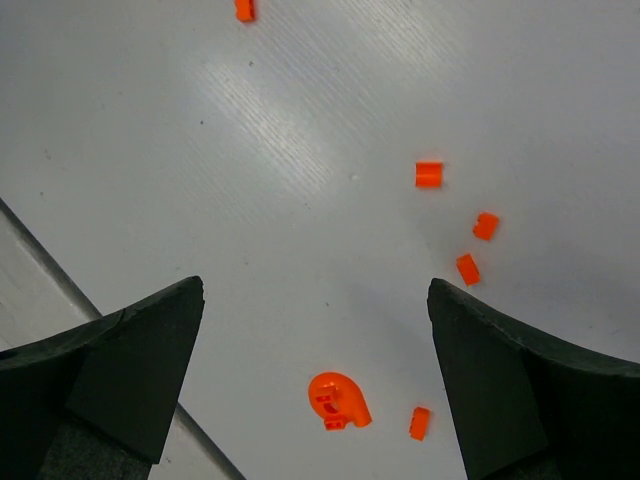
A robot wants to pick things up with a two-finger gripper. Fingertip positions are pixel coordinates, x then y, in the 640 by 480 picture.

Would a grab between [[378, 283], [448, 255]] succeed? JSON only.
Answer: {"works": false, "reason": "misses"}

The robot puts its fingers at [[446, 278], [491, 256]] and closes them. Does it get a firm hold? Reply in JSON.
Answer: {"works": true}

